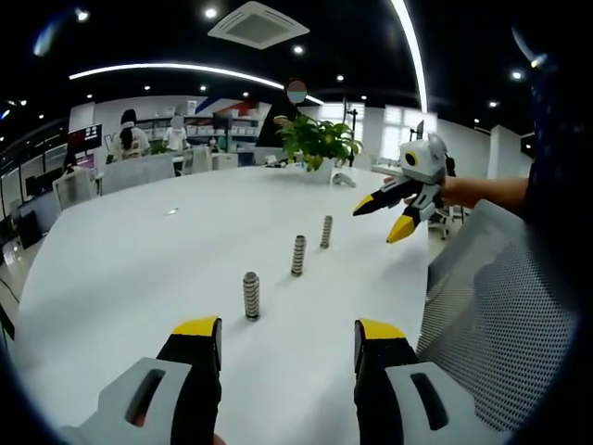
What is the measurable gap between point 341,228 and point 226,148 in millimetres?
4013

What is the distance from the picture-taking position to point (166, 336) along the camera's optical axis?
146mm

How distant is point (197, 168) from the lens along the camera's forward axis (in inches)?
95.94

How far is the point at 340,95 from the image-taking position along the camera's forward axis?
4122 mm

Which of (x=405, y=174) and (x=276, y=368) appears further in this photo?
(x=405, y=174)

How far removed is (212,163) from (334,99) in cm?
392.5

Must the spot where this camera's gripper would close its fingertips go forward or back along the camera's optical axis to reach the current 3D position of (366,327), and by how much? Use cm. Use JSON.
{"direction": "back", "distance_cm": 2.2}

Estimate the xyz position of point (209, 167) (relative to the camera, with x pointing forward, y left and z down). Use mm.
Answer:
(2515, 1203, -884)

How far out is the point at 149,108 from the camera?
2823 millimetres

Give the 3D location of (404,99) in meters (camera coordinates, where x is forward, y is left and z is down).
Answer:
(3.543, -2.763, -3.255)

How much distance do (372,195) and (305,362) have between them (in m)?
0.29

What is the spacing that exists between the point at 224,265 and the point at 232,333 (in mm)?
123

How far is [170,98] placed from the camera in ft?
10.18

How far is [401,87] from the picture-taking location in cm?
317.5

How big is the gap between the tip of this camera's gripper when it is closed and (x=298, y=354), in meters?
0.07

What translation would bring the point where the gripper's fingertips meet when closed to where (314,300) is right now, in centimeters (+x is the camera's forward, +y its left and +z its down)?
(11.1, -2.1, 2.8)

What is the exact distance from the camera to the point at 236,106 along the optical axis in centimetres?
419.8

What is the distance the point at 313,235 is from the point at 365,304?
0.20 meters

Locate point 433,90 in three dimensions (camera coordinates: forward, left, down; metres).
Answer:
(2.776, -3.201, -3.204)

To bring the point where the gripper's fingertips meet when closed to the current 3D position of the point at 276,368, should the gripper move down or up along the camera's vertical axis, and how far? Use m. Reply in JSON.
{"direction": "down", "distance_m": 0.063}

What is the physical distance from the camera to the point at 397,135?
4.00 metres

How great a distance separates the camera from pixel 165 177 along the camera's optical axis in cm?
100.6

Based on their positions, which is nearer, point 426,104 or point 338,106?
point 426,104

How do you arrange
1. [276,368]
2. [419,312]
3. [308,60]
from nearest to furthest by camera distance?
1. [276,368]
2. [419,312]
3. [308,60]

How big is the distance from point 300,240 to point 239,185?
0.60 meters

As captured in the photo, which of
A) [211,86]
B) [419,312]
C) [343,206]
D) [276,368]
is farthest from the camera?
[211,86]
